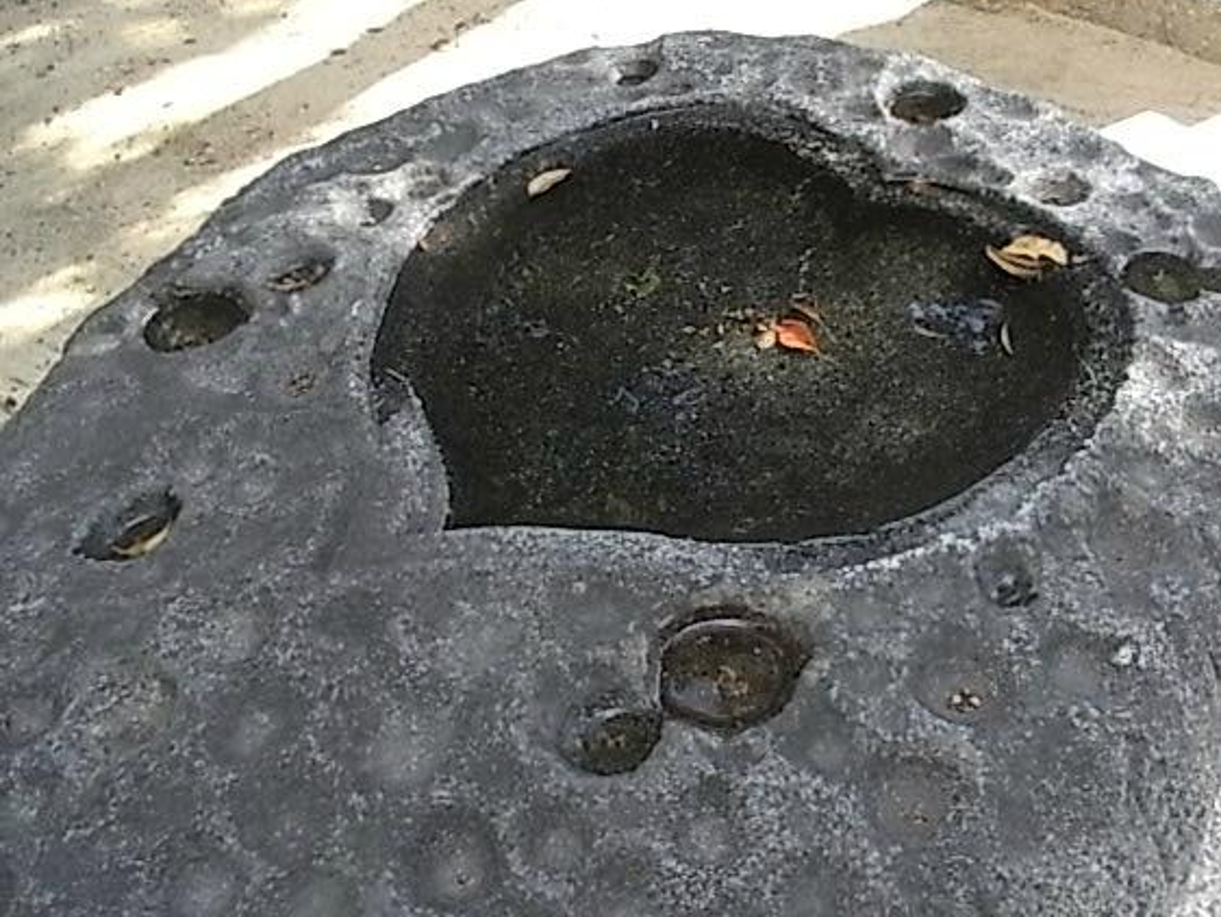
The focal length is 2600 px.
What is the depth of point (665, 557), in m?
1.460
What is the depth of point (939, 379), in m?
1.773
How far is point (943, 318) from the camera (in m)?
1.777
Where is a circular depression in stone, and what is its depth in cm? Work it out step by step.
Pixel: (685, 355)
Endpoints: (379, 335), (1115, 342)
Size in the image = sqrt((1115 - 379)**2 + (342 - 335)**2) = 736 px
Physical size ~ 50.4 cm
Distance from the camera = focal length * physical size / size in the image = 2600 * 50.4 / 736 = 178.0 cm
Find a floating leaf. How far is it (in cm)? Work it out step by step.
Pixel: (1028, 255)
Endpoints: (987, 257), (1070, 255)
Size in the image = sqrt((1070 - 987)**2 + (257 - 255)**2) = 83 px
Physical size ~ 5.4 cm
Distance from the camera = focal length * physical size / size in the image = 2600 * 5.4 / 83 = 169.2 cm
